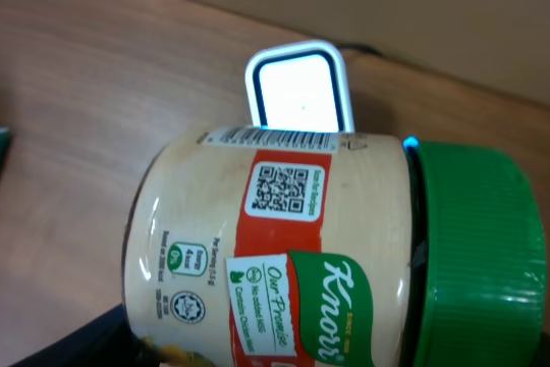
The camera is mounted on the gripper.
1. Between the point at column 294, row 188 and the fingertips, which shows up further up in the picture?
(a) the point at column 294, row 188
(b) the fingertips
a
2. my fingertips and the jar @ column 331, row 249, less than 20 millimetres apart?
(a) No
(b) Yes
a
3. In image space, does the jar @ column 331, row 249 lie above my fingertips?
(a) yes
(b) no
a
